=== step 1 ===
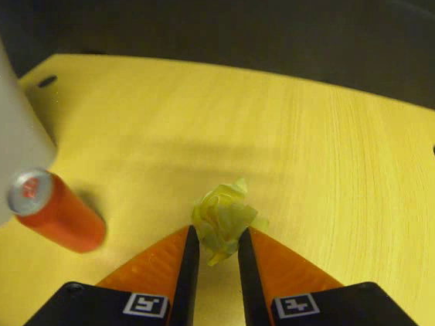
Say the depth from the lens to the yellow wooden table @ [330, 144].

36.7 centimeters

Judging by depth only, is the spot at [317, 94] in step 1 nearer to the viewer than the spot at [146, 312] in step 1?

no

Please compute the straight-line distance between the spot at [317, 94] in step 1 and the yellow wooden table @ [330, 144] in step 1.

13.9 centimeters

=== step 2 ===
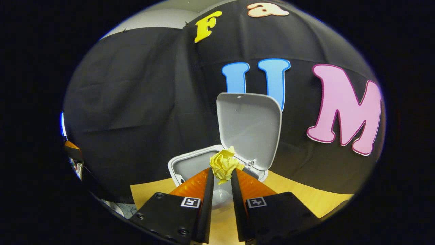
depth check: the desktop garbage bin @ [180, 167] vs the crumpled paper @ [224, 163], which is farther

the desktop garbage bin

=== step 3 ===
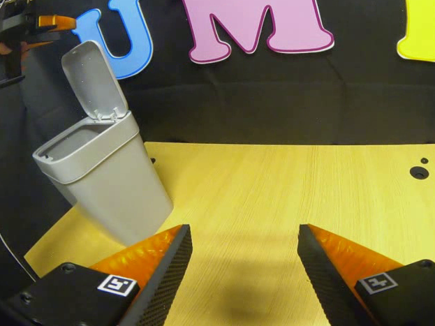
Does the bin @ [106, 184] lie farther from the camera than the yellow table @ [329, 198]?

no

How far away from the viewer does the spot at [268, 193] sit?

54.1 centimeters

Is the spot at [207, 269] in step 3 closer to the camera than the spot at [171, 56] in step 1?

yes

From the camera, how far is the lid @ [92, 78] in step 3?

39.4 centimeters

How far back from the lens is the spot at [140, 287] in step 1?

8.4 centimeters

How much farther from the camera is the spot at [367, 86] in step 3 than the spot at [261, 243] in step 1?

28.5 centimeters

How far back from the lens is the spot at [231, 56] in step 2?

42.5 centimeters

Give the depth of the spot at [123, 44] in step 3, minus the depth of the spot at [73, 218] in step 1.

33.6 centimeters

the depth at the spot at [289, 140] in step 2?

36.8 centimeters

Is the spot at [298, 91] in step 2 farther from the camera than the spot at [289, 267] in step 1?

yes

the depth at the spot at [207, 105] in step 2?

71.3 centimeters

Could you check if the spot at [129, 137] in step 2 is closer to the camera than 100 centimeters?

yes

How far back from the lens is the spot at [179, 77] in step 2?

66.9 centimeters

